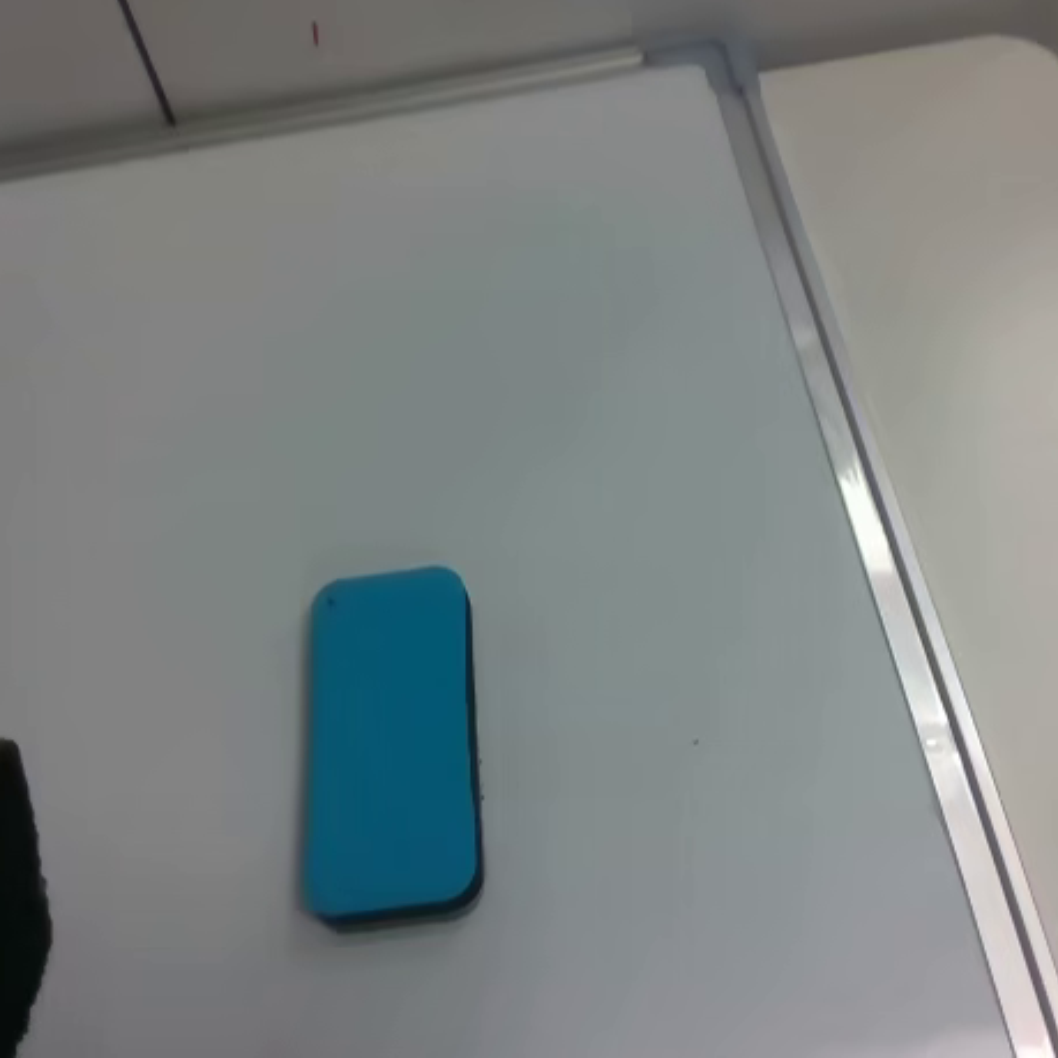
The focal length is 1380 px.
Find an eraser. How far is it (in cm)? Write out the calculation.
Pixel: (393, 743)
Edge pixels: (305, 751), (475, 745)
Span in the image = sqrt((475 - 305)^2 + (751 - 745)^2) = 170 px
Actual span ≈ 5.2 cm
Distance = focal length * actual span / span in the image = 1380 * 5.2 / 170 = 42.2 cm
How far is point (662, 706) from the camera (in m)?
0.419
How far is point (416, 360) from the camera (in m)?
0.526
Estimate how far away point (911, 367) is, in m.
0.490
